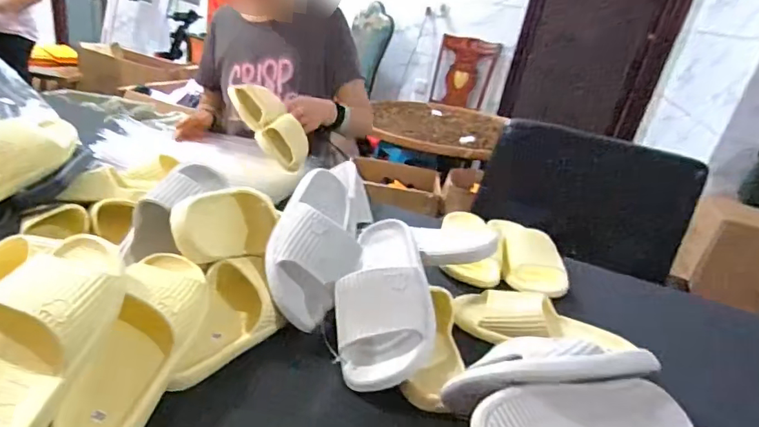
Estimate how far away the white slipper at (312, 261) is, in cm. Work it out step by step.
Edges: (347, 189), (277, 309)
Real span across the line of sight ≈ 18.6 cm
Span in the image = √((347 - 277)² + (309 - 189)²) = 139 px
Focal length ≈ 500 px
Distance from the camera = focal length × real span / span in the image = 500 × 18.6 / 139 = 66.9 cm
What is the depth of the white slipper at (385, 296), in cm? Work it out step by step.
Edges: (379, 221), (389, 388)
Real span across the line of sight ≈ 20.9 cm
Span in the image = √((389 - 379)² + (388 - 221)²) = 167 px
Distance from the camera = focal length × real span / span in the image = 500 × 20.9 / 167 = 62.6 cm
